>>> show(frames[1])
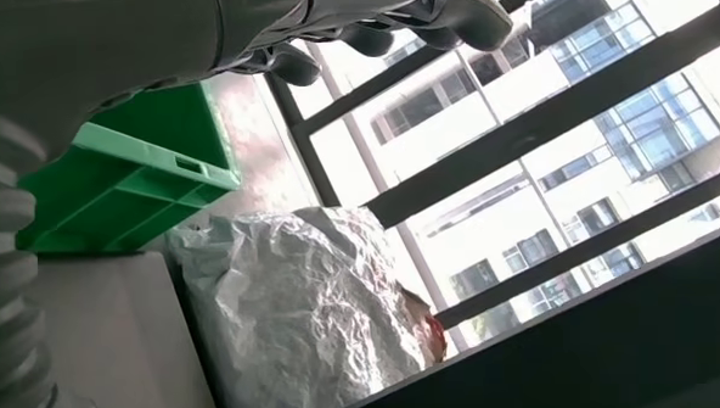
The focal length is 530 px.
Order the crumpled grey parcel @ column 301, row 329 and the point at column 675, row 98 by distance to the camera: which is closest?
the crumpled grey parcel @ column 301, row 329
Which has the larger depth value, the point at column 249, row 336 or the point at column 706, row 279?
the point at column 249, row 336
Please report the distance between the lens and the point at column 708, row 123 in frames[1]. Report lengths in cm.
238.2 centimetres
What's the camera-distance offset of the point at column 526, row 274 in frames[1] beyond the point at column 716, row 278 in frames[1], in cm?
248.4 centimetres
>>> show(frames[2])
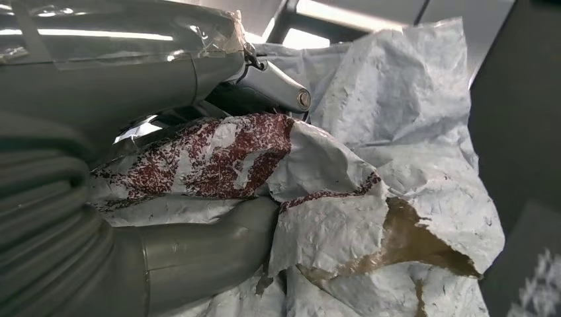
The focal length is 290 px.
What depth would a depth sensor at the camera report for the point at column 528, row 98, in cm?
16.0 centimetres
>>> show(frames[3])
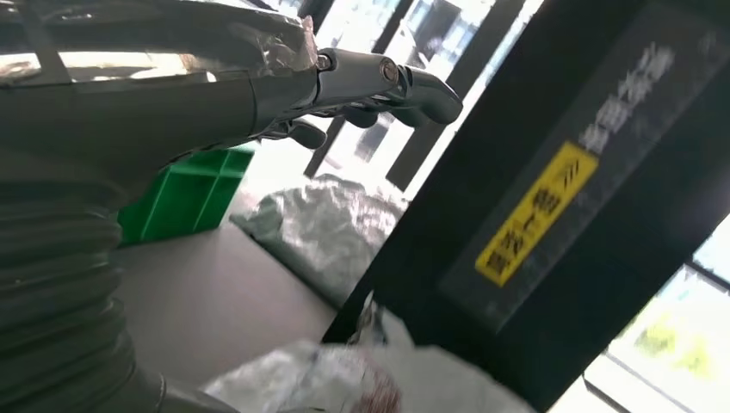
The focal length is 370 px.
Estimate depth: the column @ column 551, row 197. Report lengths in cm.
22.3 centimetres
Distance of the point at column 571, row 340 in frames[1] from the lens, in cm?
24.0 centimetres
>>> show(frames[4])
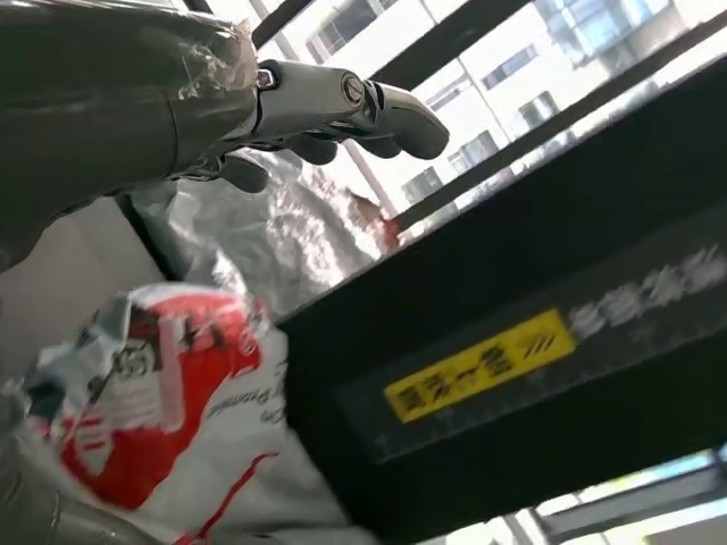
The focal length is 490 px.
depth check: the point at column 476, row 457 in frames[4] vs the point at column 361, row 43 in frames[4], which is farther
the point at column 361, row 43 in frames[4]
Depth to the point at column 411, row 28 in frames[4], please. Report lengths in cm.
258.8 centimetres
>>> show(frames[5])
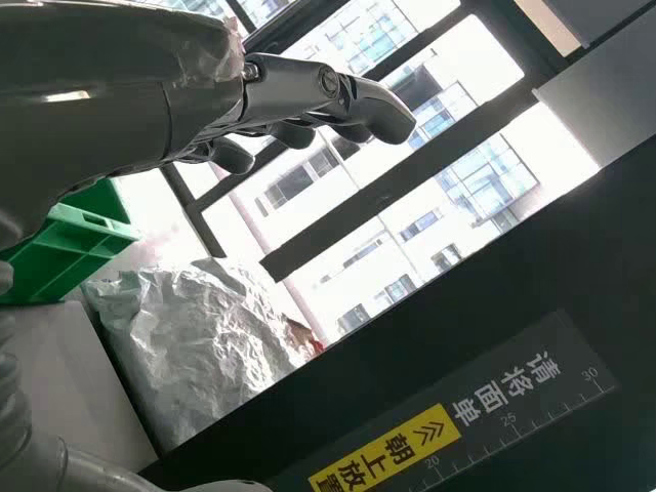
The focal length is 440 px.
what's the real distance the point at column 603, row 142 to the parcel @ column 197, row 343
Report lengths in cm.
272.6 centimetres
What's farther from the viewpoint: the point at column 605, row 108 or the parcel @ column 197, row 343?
the point at column 605, row 108
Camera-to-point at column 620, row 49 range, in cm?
251.0 centimetres
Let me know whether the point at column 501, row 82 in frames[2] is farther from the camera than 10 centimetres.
yep
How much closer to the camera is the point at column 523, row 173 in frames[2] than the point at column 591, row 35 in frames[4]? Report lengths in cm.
224.3 centimetres
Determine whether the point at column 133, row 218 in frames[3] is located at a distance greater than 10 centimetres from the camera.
yep
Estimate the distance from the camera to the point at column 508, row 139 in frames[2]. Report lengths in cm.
16.0 centimetres
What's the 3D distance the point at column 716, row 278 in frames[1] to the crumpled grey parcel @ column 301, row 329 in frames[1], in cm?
29.0 centimetres
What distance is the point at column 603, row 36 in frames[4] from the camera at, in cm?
238.8 centimetres
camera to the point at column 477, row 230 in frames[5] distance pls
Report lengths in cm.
272.4 centimetres
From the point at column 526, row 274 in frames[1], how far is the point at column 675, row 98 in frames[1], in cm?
113.6 centimetres
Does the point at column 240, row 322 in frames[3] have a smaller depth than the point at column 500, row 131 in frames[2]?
nope
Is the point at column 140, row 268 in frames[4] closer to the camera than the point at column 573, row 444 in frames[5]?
nope
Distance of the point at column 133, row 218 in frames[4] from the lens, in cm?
35.6 centimetres
